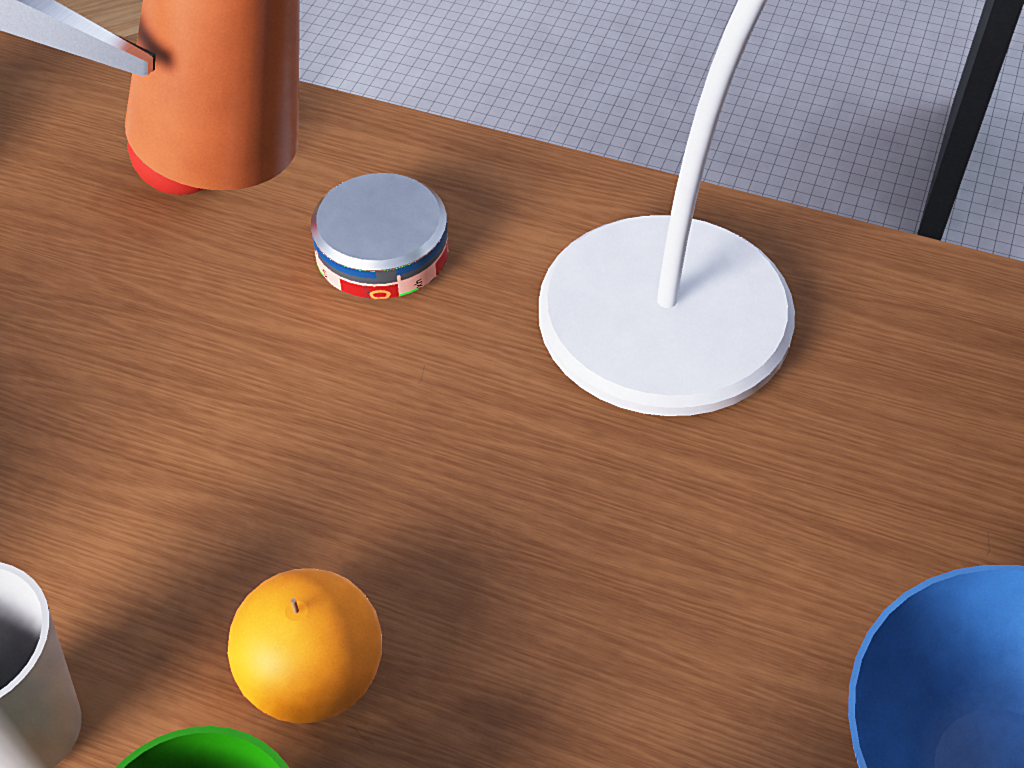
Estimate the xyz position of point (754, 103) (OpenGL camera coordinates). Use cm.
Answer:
(38.1, 44.1, -209.7)

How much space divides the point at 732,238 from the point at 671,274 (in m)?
0.079

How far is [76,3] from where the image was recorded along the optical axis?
1.794 m

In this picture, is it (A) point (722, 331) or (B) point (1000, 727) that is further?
(A) point (722, 331)

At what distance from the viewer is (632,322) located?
0.798 meters

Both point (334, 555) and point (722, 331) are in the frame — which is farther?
point (722, 331)

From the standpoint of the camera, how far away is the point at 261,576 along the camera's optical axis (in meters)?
0.714

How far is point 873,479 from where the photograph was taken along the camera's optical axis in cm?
74.9

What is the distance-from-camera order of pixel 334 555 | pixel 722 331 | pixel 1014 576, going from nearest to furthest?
1. pixel 1014 576
2. pixel 334 555
3. pixel 722 331

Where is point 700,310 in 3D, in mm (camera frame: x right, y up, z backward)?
(114, 44, -804)

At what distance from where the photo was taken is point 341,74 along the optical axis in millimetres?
2149

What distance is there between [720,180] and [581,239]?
120.0cm

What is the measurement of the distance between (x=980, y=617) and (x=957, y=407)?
0.521 ft

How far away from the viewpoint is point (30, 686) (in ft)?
1.908

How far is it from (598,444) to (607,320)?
0.081 metres

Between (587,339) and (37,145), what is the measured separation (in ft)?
1.383

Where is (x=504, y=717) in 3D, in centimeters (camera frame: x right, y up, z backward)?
(-0.4, -16.6, -66.4)

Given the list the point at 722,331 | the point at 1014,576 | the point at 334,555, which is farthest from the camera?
the point at 722,331

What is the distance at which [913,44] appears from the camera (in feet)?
7.166

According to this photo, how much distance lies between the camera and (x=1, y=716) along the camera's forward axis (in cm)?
57.9

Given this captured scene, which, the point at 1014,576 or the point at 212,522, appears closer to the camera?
the point at 1014,576

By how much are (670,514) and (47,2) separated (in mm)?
412

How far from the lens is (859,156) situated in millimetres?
2021
